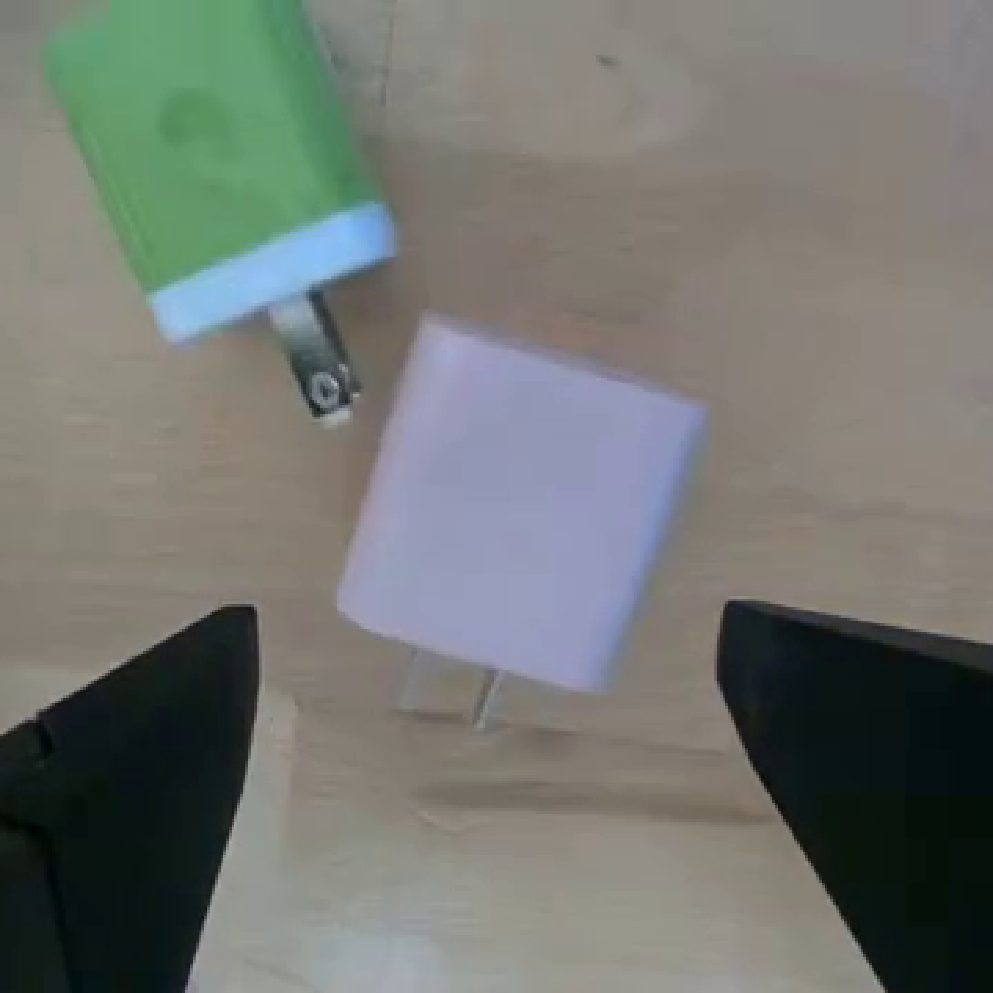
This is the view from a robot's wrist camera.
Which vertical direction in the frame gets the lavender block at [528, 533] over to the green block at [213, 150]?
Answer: Up.
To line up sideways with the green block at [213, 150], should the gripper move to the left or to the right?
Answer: Left.
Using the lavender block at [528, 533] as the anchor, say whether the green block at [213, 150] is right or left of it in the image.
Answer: Left.
